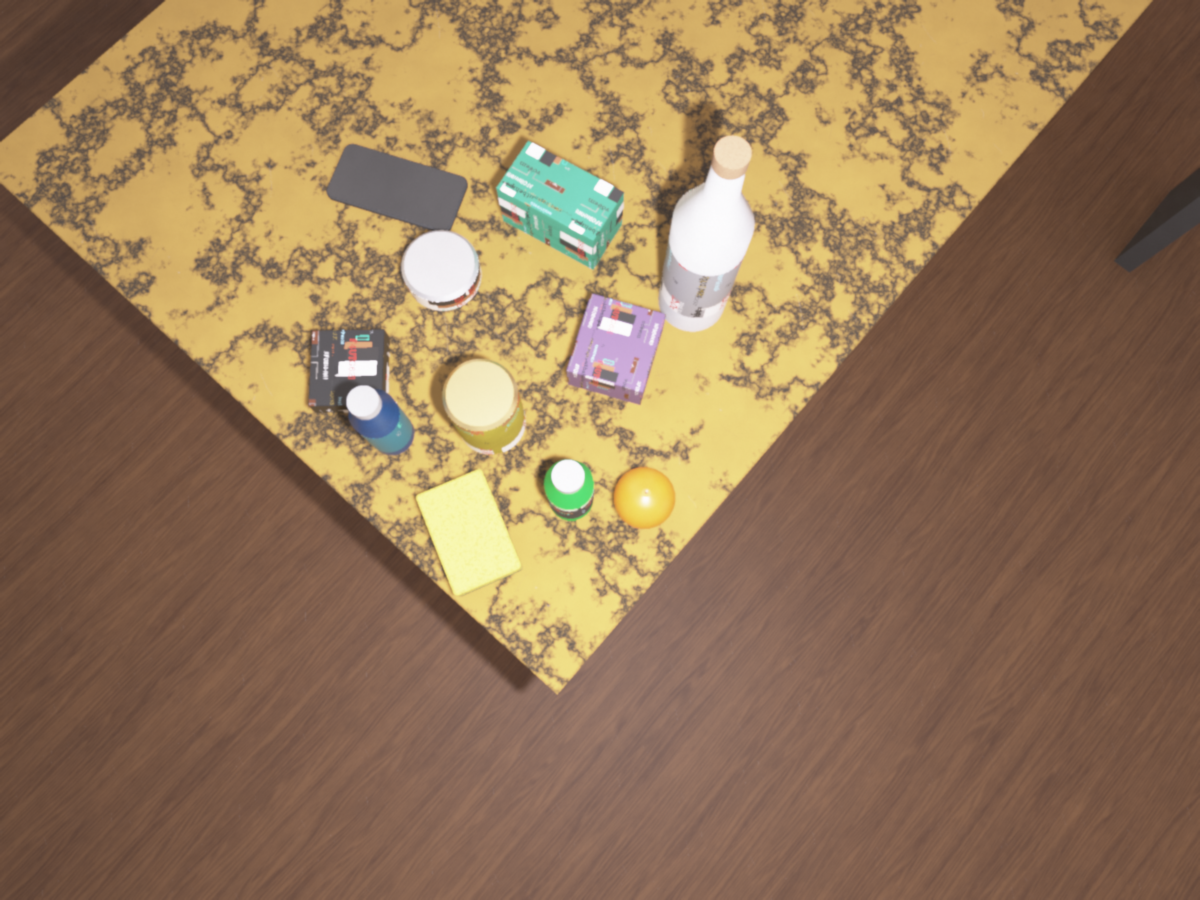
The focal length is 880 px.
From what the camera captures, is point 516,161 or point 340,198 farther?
point 340,198

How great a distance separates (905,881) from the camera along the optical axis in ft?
4.79

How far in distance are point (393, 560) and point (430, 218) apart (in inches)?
29.55

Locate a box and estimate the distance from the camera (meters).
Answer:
(346, 366), 0.946 meters

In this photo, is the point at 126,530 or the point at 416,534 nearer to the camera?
the point at 416,534

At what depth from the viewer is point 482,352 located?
981mm

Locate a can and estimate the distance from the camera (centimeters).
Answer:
(441,270), 96.5 centimeters

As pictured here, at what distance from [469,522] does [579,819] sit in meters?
0.80

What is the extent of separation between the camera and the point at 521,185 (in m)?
0.94

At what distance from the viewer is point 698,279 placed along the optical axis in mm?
854

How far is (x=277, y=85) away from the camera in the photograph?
105.5 cm

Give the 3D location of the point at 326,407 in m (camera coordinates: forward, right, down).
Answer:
(0.943, -0.293, -0.046)

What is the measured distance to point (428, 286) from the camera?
3.152 feet

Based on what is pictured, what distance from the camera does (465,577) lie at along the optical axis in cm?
89.5

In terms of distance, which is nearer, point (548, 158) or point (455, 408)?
point (455, 408)

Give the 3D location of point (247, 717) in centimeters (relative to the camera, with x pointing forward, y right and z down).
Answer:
(151.0, -60.5, 45.9)

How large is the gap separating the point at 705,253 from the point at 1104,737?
1248mm

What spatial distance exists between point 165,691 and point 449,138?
3.553 ft

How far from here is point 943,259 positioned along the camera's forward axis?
5.621 ft
